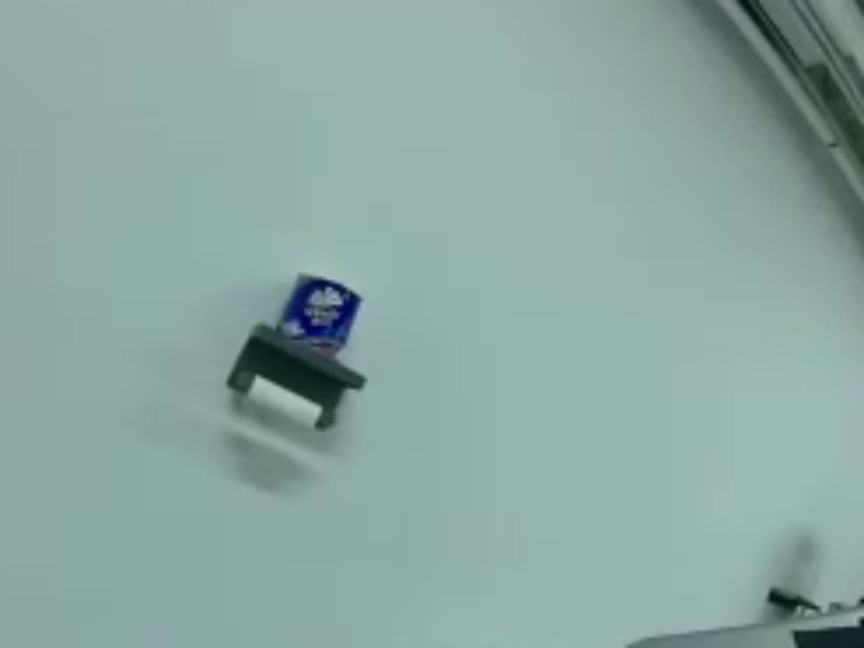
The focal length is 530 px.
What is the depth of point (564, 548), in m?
1.080
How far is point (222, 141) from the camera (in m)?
0.704
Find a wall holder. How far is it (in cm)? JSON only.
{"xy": [278, 359], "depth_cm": 75.3}
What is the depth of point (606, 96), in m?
1.062
